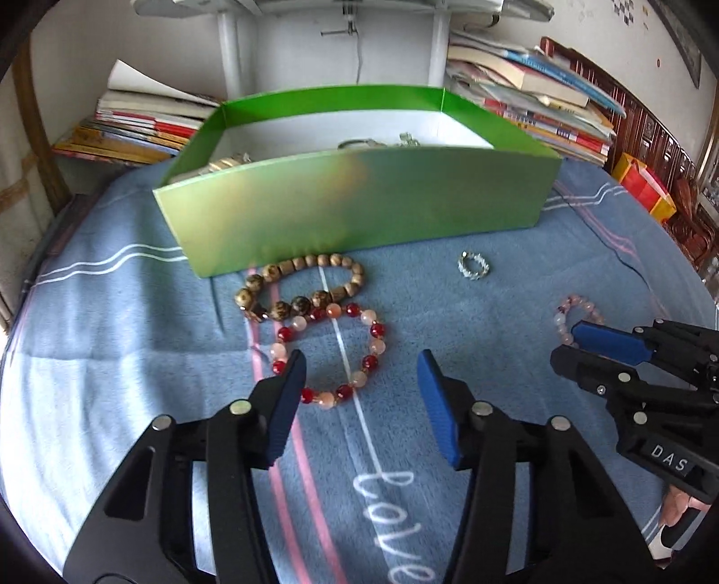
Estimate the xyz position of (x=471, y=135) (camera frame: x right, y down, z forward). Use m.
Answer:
(0.127, -0.169, 0.261)

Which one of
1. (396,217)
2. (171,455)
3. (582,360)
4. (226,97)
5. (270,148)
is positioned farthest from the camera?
(226,97)

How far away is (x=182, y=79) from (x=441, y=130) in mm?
455

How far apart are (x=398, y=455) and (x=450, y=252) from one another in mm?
136

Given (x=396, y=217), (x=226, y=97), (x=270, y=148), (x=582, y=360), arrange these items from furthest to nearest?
1. (x=226, y=97)
2. (x=270, y=148)
3. (x=396, y=217)
4. (x=582, y=360)

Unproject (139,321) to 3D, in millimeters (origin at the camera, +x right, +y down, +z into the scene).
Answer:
(-144, 24, 138)

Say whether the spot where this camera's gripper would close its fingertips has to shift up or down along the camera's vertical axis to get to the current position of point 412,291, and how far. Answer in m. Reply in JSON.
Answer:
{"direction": "up", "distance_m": 0.031}

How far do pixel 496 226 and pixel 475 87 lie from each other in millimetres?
290

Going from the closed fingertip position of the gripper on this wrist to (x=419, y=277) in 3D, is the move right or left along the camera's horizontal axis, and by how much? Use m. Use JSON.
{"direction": "right", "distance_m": 0.038}

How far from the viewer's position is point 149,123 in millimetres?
245

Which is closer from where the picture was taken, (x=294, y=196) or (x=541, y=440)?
(x=541, y=440)

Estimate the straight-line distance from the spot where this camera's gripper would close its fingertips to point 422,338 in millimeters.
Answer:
37

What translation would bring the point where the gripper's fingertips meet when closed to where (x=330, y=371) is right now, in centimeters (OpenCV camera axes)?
(-1.4, 0.8, 0.2)

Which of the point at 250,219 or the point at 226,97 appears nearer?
the point at 250,219

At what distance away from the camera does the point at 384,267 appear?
0.177 metres

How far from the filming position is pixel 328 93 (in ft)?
0.850

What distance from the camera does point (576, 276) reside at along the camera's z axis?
176 mm

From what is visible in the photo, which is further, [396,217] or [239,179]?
[396,217]

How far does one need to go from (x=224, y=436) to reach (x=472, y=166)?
17.8cm

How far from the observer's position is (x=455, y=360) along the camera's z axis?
0.446 ft

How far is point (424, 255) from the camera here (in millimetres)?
184

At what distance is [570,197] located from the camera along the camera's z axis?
0.852ft

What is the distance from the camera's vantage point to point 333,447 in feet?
0.355

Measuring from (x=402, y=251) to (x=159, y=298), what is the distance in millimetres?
172

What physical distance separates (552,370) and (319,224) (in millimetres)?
166

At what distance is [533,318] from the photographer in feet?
0.498

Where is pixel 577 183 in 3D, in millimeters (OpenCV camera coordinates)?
(315, -147, 286)
